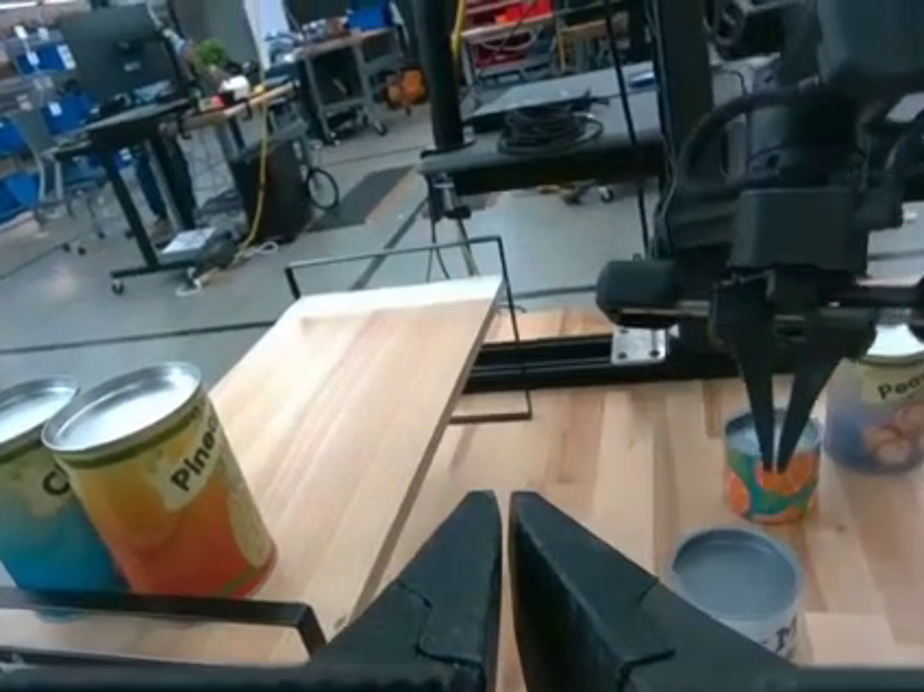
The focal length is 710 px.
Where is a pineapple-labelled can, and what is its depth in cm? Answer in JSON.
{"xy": [135, 438], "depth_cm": 27.3}
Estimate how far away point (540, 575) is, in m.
0.08
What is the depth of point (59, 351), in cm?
347.0
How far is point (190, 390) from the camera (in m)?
0.29
